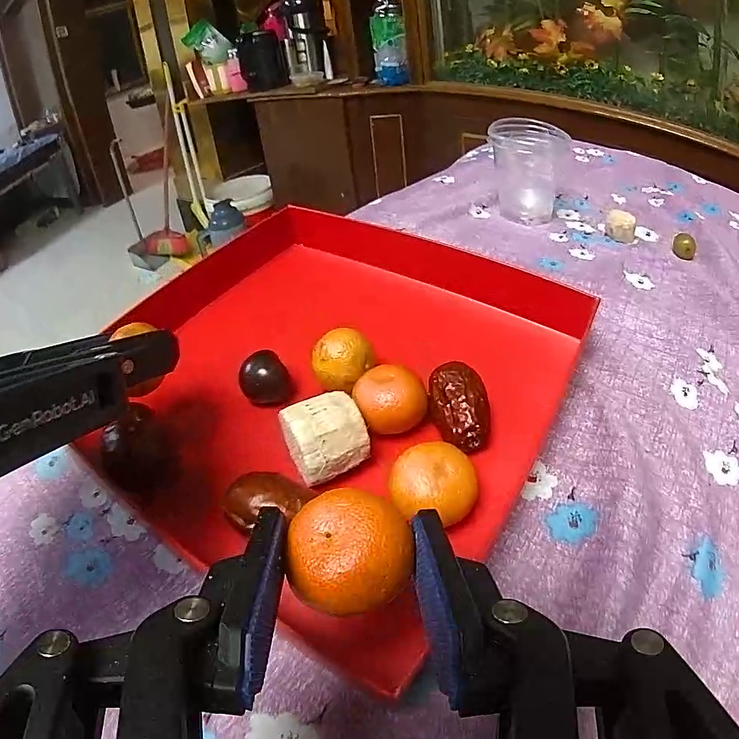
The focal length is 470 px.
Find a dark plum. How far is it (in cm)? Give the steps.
Position in the image: (265, 377)
Opposite edges: (243, 392), (288, 369)
Span in the image = √((288 - 243)² + (392 - 369)²) = 51 px
Actual span ≈ 2.6 cm
Depth = focal length · actual span / span in the image = 470 · 2.6 / 51 = 24.0 cm
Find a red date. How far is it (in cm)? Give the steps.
Position in the image: (460, 405)
Opposite edges: (430, 414), (489, 401)
Span in the image = √((489 - 430)² + (414 - 401)²) = 60 px
Actual span ≈ 2.8 cm
Depth = focal length · actual span / span in the image = 470 · 2.8 / 60 = 21.9 cm
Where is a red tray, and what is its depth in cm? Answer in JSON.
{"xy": [542, 308], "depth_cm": 26.6}
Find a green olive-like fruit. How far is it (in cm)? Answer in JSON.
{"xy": [685, 245], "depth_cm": 32.2}
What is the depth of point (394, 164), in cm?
142.8
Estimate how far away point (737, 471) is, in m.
0.18
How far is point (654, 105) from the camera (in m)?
0.88
